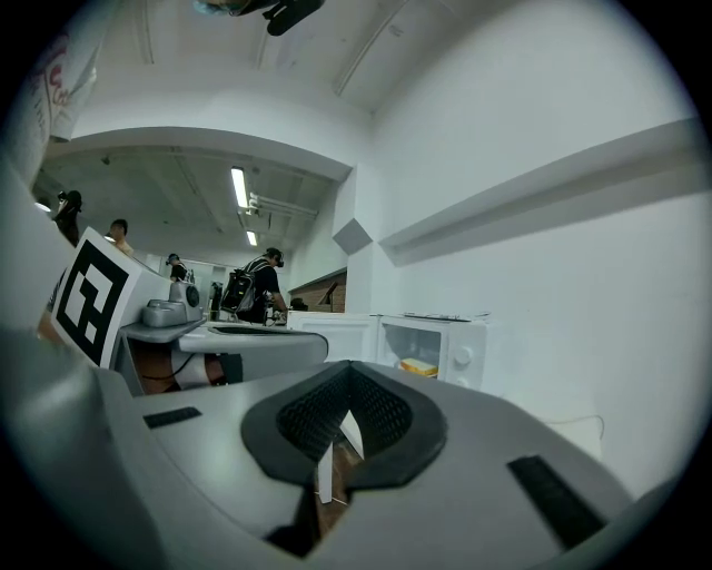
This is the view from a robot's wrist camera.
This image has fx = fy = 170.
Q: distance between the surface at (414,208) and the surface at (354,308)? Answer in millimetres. 781 mm.
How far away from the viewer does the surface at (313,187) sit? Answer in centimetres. 283.9 cm.
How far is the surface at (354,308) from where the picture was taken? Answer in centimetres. 122.8 cm.
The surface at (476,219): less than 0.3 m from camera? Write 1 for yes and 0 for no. 0
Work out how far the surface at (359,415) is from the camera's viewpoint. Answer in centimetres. 9.0 cm.
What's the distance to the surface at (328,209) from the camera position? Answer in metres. 2.502 m.
